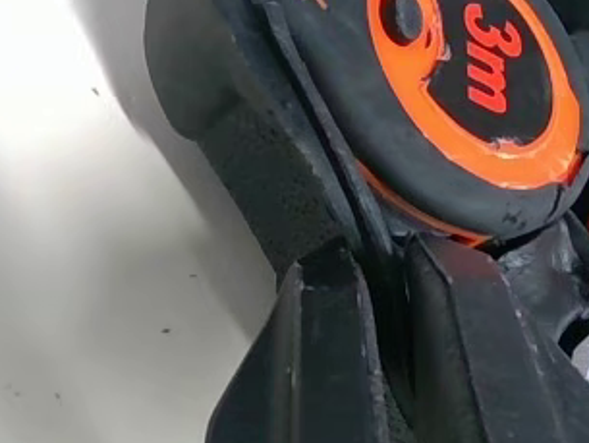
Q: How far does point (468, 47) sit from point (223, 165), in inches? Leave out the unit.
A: 1.6
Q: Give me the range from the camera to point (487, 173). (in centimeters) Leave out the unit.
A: 10.8
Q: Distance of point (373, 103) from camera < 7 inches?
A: yes
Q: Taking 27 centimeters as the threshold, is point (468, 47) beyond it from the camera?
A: no
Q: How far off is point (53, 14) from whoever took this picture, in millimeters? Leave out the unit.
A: 120
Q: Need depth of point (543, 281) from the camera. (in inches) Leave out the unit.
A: 4.6
